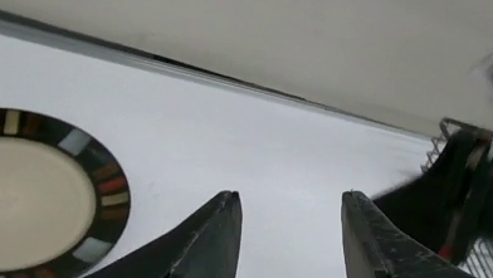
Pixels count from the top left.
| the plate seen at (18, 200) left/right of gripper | left |
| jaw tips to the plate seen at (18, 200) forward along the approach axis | 0.171 m |
